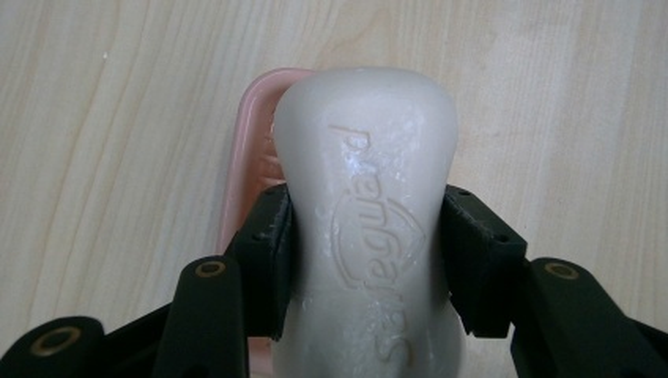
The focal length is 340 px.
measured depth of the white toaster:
No white toaster visible
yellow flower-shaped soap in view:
NO
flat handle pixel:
No flat handle in view
